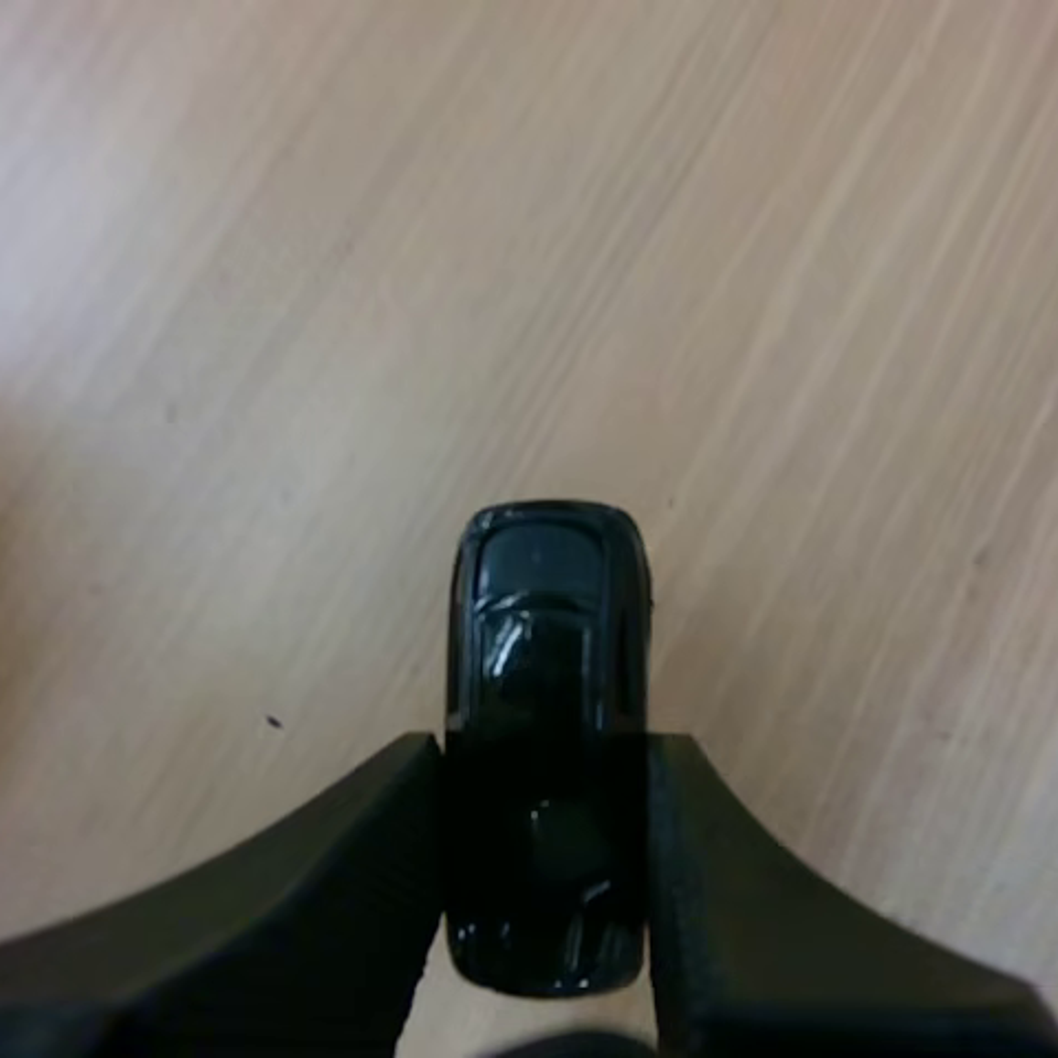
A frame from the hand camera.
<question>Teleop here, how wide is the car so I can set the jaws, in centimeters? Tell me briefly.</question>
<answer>That'd be about 2.7 centimetres.</answer>
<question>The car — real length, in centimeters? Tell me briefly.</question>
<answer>It comes to about 6.6 centimetres.</answer>
